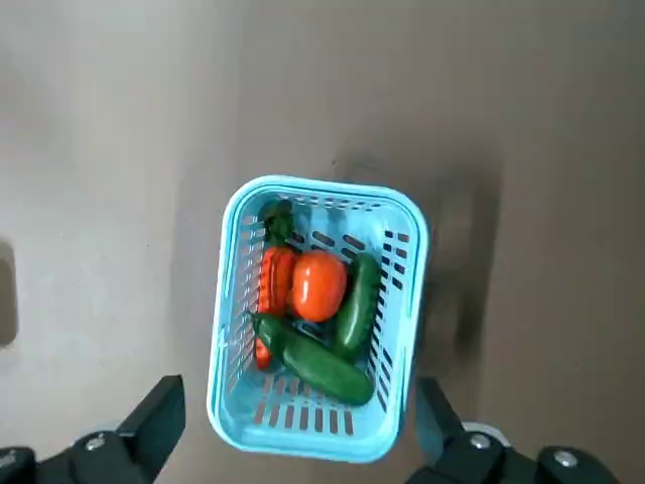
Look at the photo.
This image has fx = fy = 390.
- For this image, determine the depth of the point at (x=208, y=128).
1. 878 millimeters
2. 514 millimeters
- 2.
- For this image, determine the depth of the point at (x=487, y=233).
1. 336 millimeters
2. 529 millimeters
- 2.
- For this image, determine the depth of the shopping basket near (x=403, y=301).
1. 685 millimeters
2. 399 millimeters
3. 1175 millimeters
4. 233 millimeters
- 2.
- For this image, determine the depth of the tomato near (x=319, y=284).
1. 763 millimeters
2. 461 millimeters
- 2.
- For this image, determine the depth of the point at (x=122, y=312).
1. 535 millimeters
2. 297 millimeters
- 1.
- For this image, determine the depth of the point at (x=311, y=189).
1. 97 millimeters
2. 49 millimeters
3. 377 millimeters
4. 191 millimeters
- 3.
